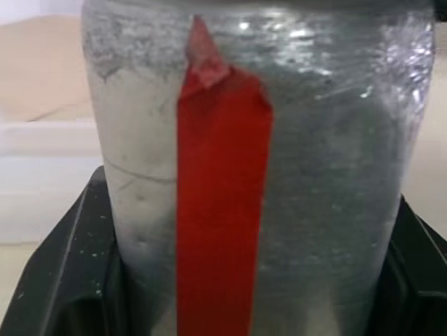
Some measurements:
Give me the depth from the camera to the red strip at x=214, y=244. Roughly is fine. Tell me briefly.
The camera is 0.06 metres from the red strip at x=214, y=244.
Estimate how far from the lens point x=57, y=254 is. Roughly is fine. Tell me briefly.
Its depth is about 0.06 metres.
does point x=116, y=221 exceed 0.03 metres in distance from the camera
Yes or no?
yes
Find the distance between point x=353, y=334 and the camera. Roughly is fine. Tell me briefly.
0.07 metres.
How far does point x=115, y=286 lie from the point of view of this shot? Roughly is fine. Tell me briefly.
Close to 0.06 metres.
